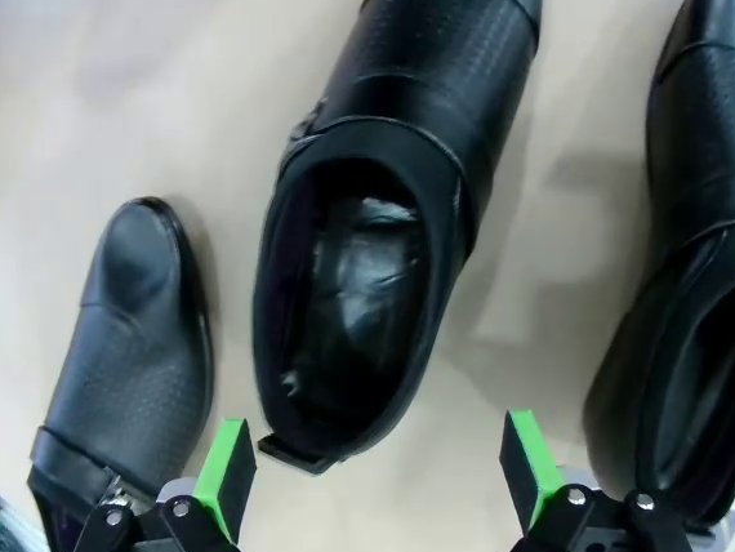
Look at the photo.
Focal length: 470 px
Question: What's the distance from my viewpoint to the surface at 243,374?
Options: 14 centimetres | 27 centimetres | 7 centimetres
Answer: 27 centimetres

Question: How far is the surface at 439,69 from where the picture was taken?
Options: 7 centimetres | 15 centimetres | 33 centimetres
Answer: 15 centimetres

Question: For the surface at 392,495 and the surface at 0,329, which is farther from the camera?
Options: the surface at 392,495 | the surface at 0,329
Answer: the surface at 0,329

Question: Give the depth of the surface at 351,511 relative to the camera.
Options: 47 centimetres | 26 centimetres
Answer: 26 centimetres

